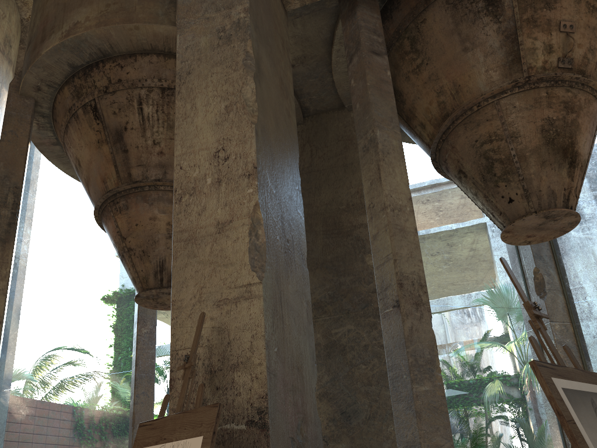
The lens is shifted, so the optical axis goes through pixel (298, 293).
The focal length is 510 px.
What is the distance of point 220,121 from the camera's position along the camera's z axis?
142 inches

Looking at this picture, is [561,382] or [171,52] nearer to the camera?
[561,382]

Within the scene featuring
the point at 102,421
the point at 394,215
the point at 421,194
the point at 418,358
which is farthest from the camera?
the point at 421,194

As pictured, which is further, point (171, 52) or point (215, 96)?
point (171, 52)

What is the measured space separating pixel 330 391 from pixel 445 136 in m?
3.37

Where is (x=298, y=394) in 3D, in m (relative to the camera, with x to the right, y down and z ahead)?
(0.00, 0.67, 3.39)

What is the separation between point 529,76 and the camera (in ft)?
17.3

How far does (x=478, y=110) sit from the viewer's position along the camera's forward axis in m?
5.53

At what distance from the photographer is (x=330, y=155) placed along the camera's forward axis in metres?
7.48

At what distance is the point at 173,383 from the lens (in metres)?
3.06

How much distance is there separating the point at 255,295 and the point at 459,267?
4547cm

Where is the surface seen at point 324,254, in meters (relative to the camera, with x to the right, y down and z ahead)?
(0.35, -0.53, 6.99)

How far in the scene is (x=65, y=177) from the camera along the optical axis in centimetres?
2385

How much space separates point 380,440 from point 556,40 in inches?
189

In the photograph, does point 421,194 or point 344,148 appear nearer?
point 344,148

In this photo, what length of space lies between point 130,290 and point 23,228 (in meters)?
10.4

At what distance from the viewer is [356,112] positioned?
5217 millimetres

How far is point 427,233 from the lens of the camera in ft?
143

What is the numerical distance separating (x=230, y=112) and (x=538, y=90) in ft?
11.4

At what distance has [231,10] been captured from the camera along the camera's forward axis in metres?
3.95

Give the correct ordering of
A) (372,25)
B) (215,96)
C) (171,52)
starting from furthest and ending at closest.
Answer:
(171,52)
(372,25)
(215,96)

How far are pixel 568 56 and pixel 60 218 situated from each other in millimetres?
22491

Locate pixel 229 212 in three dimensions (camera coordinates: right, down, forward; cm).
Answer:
(-45, -53, 334)
